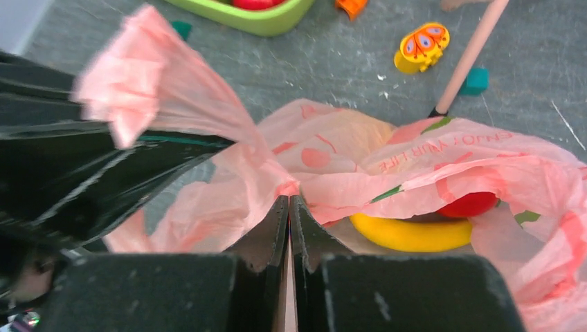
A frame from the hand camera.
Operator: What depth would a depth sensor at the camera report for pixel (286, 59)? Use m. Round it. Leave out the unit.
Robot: 0.41
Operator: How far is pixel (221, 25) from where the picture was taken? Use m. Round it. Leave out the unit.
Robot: 0.43
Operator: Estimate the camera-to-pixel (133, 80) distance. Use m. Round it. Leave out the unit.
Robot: 0.08
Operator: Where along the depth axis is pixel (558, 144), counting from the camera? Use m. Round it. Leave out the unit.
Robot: 0.36
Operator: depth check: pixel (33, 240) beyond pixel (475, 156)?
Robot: no
